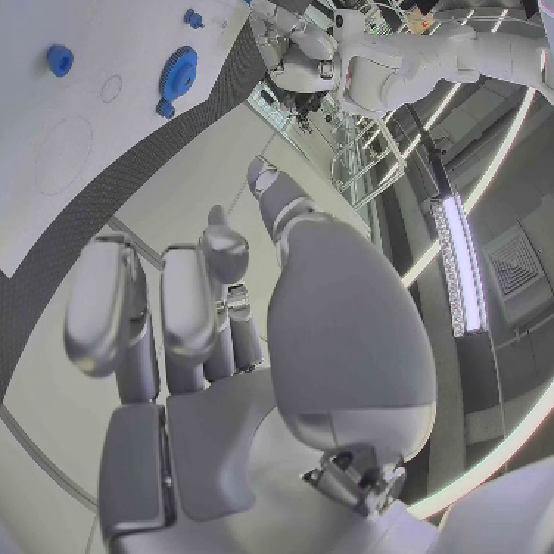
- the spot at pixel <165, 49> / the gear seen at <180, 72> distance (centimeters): 3.7
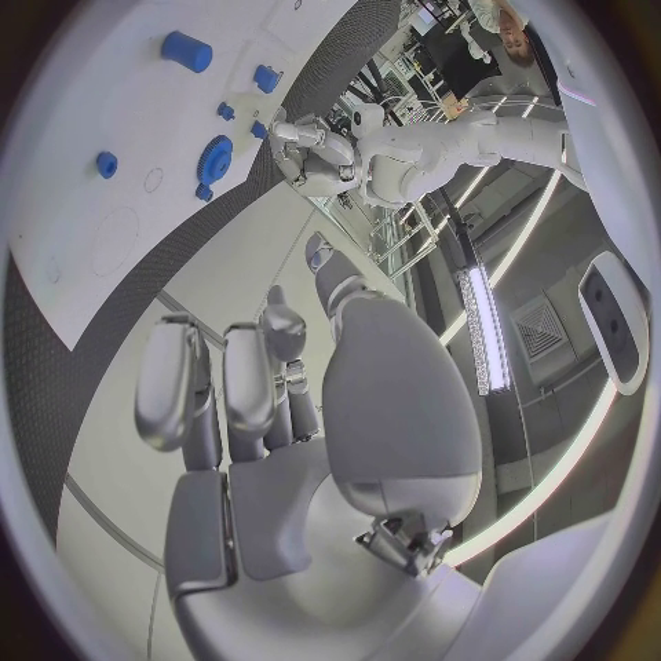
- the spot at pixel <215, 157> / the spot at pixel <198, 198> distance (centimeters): 7.2
